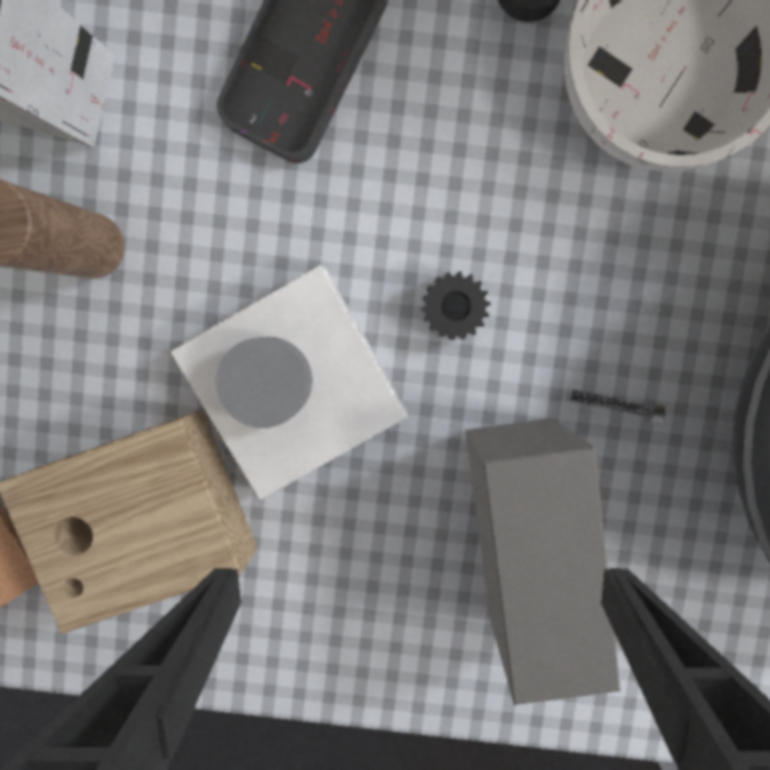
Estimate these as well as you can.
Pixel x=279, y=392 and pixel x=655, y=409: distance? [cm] 17
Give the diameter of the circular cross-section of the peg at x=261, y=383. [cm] 4
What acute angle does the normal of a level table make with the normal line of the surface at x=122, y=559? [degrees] 0
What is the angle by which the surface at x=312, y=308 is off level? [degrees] 0
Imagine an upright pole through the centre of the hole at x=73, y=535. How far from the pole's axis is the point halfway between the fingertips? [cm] 16
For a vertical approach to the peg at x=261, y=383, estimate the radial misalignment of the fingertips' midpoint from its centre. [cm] 7
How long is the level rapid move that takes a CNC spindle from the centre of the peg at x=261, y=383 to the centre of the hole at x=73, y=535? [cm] 11
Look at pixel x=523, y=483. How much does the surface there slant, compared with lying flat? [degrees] 0
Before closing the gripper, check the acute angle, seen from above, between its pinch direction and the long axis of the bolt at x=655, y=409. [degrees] 12
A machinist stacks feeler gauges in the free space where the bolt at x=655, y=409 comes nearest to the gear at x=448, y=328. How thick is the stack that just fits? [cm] 5
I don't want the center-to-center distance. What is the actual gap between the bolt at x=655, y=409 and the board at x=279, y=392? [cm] 8
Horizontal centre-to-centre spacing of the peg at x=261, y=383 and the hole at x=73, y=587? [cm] 13
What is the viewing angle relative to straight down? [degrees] 6
